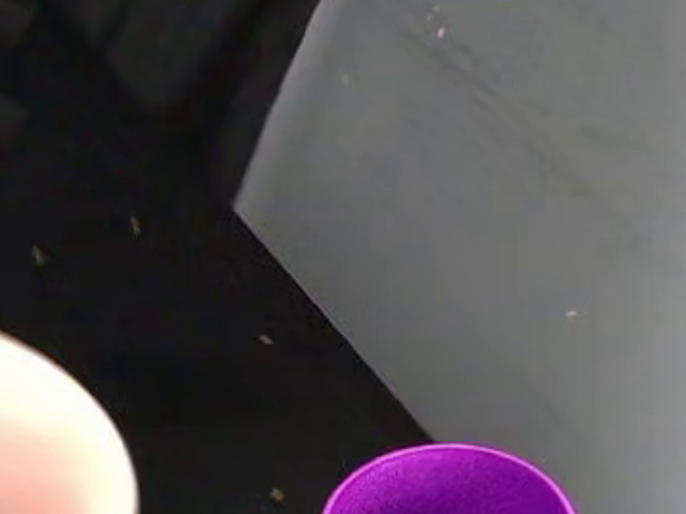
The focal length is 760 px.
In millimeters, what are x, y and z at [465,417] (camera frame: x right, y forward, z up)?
(137, 827, -180)

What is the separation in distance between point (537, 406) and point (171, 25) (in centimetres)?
61.2

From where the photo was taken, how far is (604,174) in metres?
0.729

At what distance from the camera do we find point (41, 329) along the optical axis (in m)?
0.411

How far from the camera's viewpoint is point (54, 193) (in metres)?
0.517

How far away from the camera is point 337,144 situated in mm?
959

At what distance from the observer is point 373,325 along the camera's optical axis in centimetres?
91.6

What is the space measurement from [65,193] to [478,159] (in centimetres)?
45.3

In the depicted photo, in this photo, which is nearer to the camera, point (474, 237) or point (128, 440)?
point (128, 440)

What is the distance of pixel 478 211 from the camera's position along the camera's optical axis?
82.0 cm

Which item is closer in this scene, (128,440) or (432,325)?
(128,440)

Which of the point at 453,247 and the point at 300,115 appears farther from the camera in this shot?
the point at 300,115

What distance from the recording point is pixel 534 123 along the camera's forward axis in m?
0.780

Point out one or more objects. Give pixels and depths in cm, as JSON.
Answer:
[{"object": "pale bowl", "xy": [56, 421], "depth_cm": 26.7}]

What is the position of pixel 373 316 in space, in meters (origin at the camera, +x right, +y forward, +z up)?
(0.038, 0.916, -0.073)

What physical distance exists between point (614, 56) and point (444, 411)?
1.372ft

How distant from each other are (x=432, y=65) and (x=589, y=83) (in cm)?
19.3

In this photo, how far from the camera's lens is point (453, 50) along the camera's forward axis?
2.779ft
